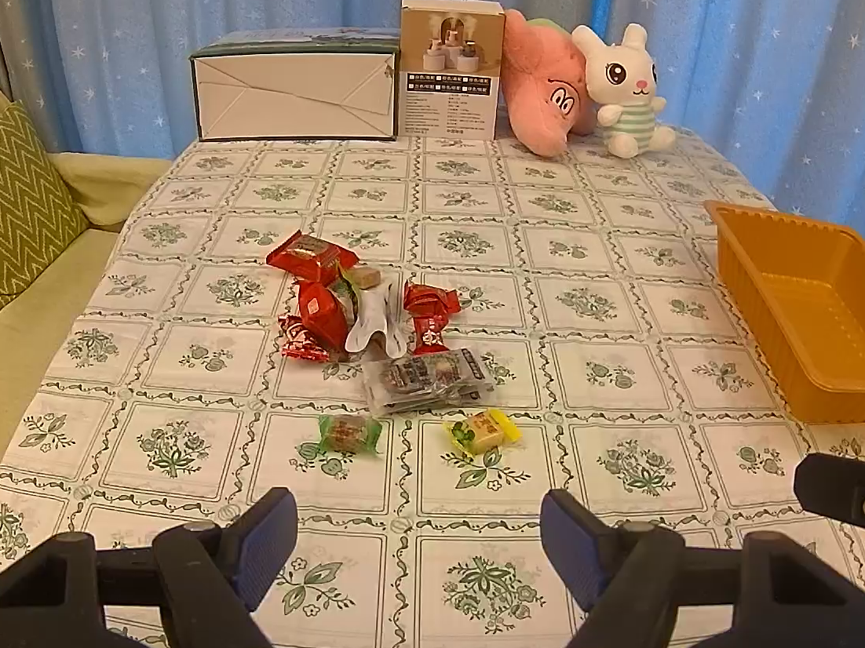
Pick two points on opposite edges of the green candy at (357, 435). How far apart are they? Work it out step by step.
Real size ~ 4.0 cm
Opposite edges: (319, 435), (381, 435)
Apparent size = 381 - 319 = 62 px
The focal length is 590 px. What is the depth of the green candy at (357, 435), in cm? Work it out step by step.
Distance = focal length * real size / apparent size = 590 * 4.0 / 62 = 38.1 cm
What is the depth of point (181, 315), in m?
0.453
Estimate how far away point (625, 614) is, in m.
0.070
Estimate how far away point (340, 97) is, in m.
0.697
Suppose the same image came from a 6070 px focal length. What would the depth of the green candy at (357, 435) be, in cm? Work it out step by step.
Distance = focal length * real size / apparent size = 6070 * 4.0 / 62 = 391.6 cm
